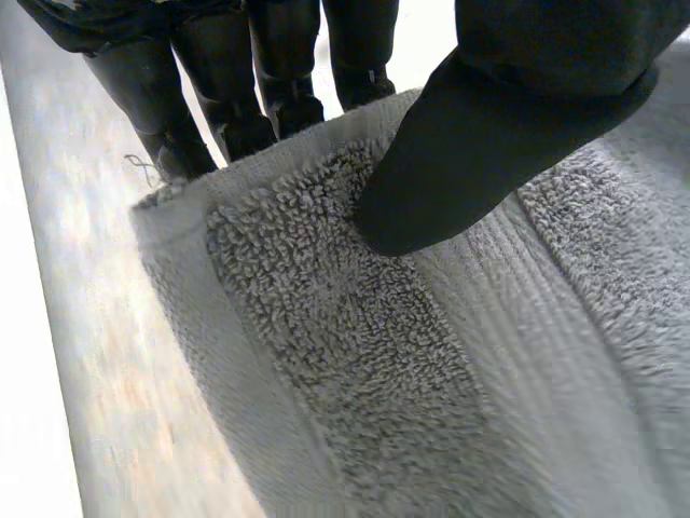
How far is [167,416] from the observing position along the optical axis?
50.4 centimetres

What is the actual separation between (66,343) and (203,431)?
22.2cm

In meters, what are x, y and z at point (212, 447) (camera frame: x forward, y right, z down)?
(0.488, -0.154, 0.214)

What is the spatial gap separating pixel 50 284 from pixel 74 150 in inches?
9.28

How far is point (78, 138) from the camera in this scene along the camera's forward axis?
691 millimetres

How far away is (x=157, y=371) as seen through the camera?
0.525 metres

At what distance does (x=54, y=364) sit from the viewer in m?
0.533

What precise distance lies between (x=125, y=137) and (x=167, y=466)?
20.07 inches

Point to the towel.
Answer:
(356, 344)

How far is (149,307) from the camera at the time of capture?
56.1 cm

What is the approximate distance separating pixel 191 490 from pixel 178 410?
90 millimetres

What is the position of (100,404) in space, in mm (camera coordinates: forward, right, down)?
(512, -299, 173)

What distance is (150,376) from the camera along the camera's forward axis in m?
0.523

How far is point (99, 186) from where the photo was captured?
643 millimetres

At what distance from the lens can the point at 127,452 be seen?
0.488 metres

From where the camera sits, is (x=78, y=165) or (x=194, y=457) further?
(x=78, y=165)

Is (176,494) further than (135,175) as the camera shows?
No
